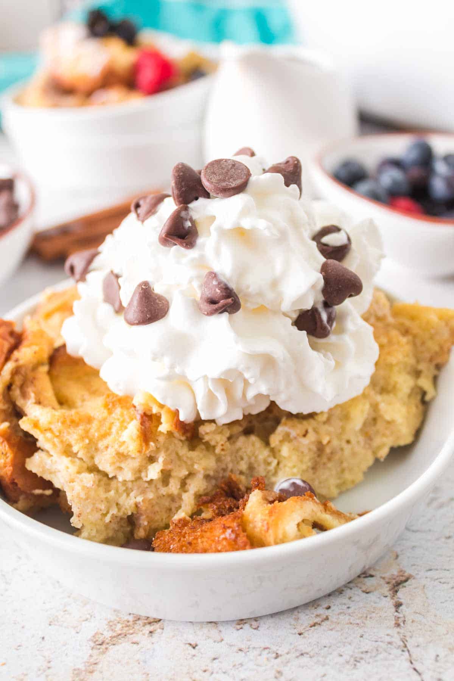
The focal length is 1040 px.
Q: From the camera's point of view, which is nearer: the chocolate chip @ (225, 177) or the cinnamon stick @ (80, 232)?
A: The chocolate chip
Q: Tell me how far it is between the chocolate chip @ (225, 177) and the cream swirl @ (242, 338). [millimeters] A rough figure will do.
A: ~38 mm
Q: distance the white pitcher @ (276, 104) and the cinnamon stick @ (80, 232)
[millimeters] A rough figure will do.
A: ~87 mm
